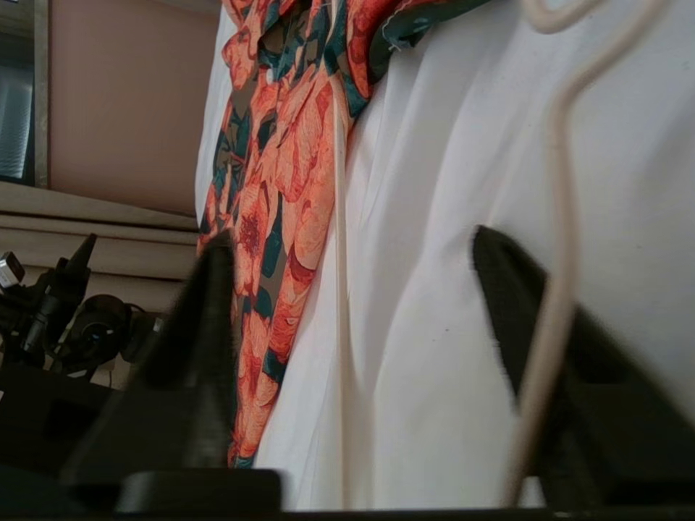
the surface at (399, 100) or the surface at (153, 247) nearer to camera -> surface at (399, 100)
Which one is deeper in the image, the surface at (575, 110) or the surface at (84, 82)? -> surface at (84, 82)
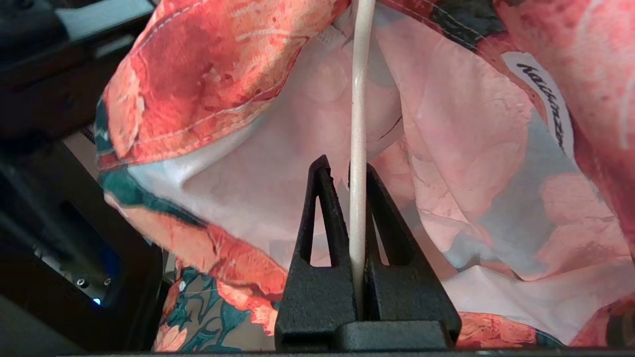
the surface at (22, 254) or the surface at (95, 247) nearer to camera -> surface at (22, 254)
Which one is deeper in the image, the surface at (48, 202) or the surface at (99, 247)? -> surface at (99, 247)
